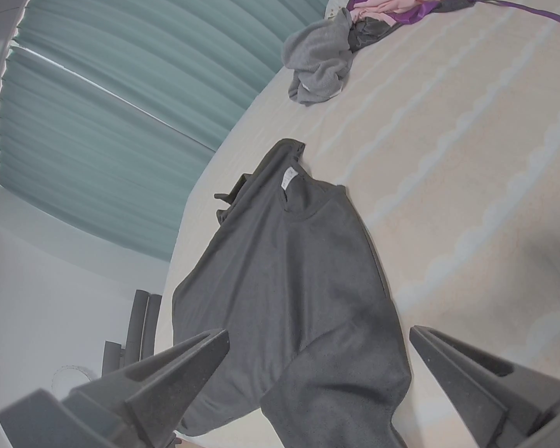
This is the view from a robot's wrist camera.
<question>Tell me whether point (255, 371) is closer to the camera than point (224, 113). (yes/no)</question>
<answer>yes</answer>
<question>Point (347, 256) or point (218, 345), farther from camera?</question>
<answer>point (347, 256)</answer>
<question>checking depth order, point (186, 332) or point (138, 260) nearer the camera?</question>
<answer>point (186, 332)</answer>
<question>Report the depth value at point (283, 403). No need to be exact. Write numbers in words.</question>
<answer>fifteen centimetres</answer>
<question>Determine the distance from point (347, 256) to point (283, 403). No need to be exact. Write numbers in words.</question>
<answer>fifteen centimetres</answer>
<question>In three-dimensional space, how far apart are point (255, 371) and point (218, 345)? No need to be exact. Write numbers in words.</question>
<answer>seventeen centimetres</answer>
